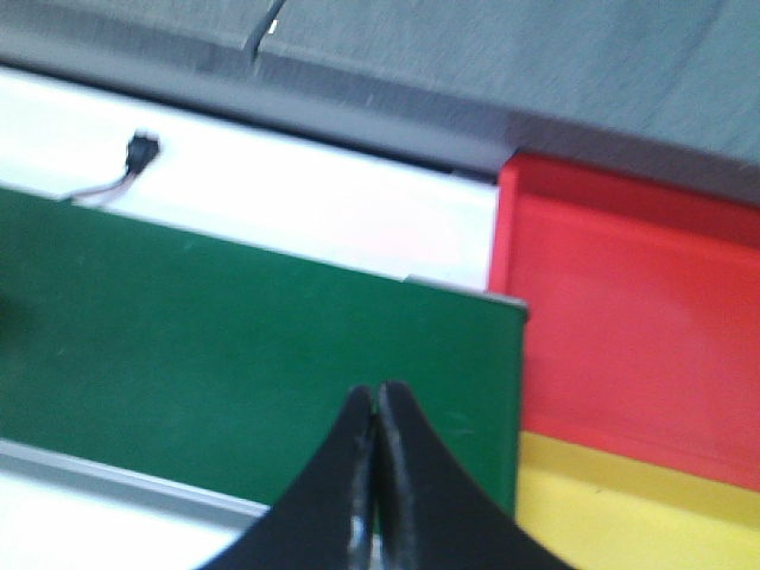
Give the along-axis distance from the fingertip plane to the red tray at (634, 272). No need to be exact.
Still 35 centimeters.
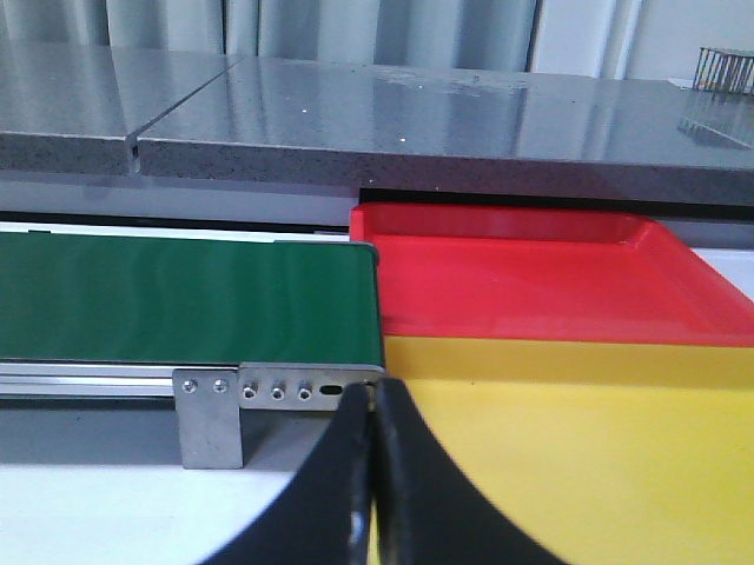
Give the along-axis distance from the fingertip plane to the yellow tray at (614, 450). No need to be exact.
Still 20 centimeters.
